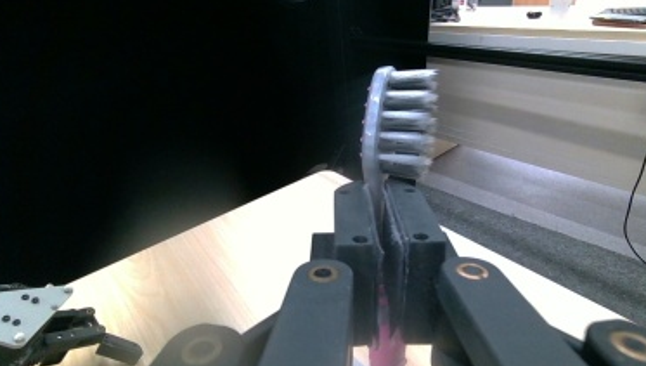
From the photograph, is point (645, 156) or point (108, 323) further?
point (645, 156)

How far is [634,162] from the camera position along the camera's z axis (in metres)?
1.131

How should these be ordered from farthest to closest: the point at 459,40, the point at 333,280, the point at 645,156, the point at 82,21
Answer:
1. the point at 459,40
2. the point at 645,156
3. the point at 82,21
4. the point at 333,280

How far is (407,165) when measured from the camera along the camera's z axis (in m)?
0.098

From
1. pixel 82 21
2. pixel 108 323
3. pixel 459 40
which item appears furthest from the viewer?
pixel 459 40

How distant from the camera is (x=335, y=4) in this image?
1.319 metres

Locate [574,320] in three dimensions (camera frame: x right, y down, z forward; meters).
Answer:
(0.250, 0.136, 0.357)

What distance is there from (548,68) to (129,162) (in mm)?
1179

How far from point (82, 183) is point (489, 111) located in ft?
4.712

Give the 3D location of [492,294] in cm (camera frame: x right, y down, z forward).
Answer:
(2.9, 1.9, 6.2)

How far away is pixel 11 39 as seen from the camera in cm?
92.5

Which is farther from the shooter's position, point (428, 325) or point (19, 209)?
point (19, 209)

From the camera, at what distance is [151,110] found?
1.151 m

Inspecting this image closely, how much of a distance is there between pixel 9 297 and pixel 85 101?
906 millimetres

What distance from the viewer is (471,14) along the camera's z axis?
1642mm

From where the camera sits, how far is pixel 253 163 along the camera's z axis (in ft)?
4.613

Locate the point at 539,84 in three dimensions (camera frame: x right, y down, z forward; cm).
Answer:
(76.0, -34.7, 128.5)

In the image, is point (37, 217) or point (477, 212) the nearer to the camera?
point (37, 217)

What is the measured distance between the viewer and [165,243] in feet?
1.892

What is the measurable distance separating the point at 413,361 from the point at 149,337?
0.286 meters

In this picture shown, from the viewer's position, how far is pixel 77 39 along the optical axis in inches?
39.30

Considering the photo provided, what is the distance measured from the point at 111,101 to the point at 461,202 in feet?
4.721
